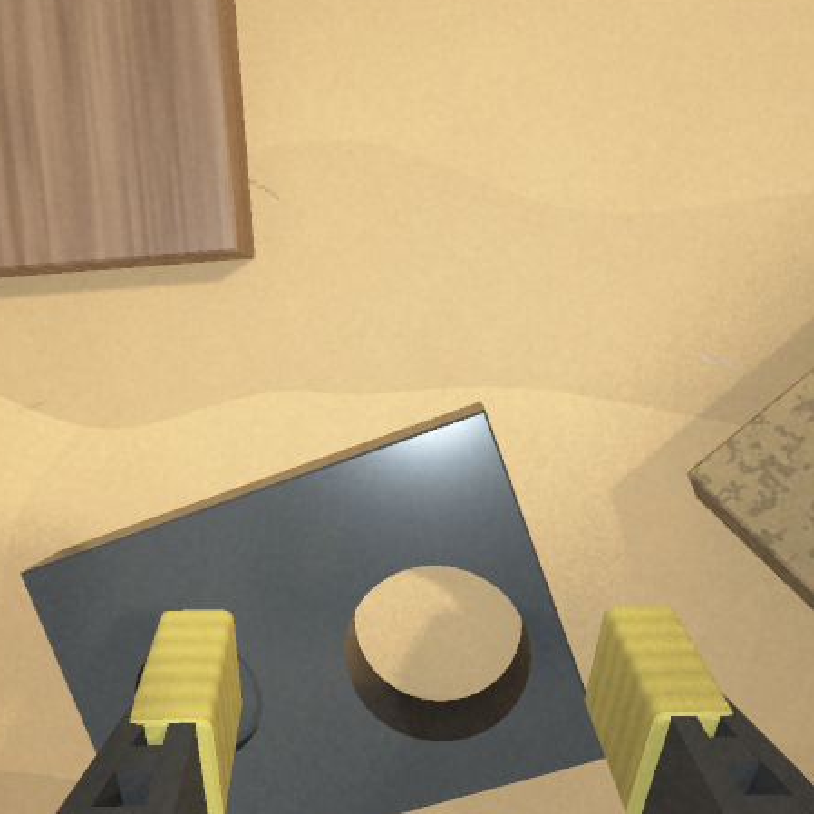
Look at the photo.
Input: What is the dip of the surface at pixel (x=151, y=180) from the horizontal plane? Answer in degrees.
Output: 0 deg
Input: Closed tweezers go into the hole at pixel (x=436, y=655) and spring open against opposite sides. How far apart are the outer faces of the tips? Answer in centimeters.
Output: 3.2 cm
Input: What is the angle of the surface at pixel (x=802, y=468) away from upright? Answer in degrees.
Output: 55 deg
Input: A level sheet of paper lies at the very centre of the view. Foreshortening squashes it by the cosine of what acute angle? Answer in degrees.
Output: 7 deg
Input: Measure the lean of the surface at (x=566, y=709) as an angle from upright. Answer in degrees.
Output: 90 deg
